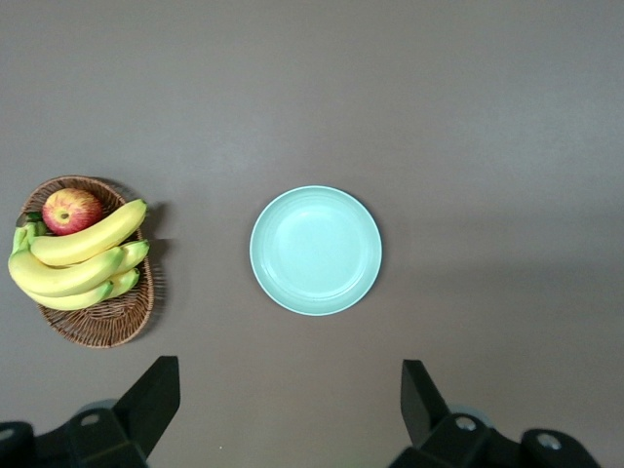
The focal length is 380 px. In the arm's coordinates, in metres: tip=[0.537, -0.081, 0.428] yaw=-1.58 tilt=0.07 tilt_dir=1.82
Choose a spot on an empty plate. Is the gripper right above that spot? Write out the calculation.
Empty plate: pixel (317, 250)
Spot straight below the gripper: (328, 248)
Error right in the image ≈ -0.017 m
Error up in the image ≈ -0.002 m
Image right, in the arm's axes = (cos(yaw), sin(yaw)) = (cos(-1.58), sin(-1.58)) = (-0.009, -1.000)
Image up, in the arm's axes = (-sin(yaw), cos(yaw)) = (1.000, -0.009)
Move = error right × image right + error up × image up = -0.017 × (-0.009, -1.000) + (-0.002) × (1.000, -0.009) = (-0.002, 0.017) m
Target = tip + move = (0.537, -0.081) + (-0.002, 0.017) = (0.535, -0.064) m
Distance to move = √((-0.002)² + 0.017²) = 0.017 m
Lined up (within 0.02 m)? 0.017 < 0.02, so yes
